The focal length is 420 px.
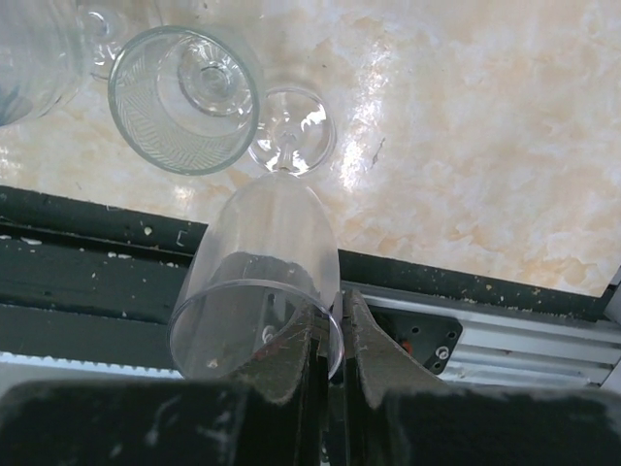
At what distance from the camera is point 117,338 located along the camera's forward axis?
15.17 inches

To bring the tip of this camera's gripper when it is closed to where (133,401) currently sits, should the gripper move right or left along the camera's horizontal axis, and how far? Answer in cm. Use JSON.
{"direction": "left", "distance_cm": 2.3}

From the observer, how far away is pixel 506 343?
0.430m

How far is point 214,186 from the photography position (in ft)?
1.104

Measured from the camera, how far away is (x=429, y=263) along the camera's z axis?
381 mm

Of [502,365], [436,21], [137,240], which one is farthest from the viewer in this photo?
[502,365]

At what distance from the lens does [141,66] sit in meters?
0.215

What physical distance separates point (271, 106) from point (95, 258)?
0.626 ft

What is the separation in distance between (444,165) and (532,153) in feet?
0.253

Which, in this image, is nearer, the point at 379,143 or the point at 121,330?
the point at 379,143

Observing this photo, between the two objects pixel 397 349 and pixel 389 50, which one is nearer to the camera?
pixel 397 349

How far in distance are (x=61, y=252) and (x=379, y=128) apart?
273mm

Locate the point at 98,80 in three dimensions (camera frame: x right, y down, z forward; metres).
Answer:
(-0.144, -0.104, 0.298)

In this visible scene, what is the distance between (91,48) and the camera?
288 millimetres

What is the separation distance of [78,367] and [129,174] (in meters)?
0.196

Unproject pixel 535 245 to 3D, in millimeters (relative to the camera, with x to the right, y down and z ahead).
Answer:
(214, 12, 380)

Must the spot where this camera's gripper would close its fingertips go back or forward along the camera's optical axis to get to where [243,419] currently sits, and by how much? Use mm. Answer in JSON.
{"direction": "back", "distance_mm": 116}

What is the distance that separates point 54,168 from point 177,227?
9.6 centimetres

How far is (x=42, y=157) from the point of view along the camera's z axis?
0.319m

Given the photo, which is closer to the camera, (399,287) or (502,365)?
(399,287)

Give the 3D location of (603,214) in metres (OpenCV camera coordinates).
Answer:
(0.276, -0.018, 0.370)

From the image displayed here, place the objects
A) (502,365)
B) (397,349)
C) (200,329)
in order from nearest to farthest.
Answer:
(397,349)
(200,329)
(502,365)

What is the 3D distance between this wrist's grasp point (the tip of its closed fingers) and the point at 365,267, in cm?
24.6

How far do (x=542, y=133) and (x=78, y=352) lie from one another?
44.6 cm

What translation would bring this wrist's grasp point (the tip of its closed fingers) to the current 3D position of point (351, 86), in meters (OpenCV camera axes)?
(0.022, -0.129, 0.159)

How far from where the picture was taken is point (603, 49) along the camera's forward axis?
0.305 metres

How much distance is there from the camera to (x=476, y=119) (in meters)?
0.324
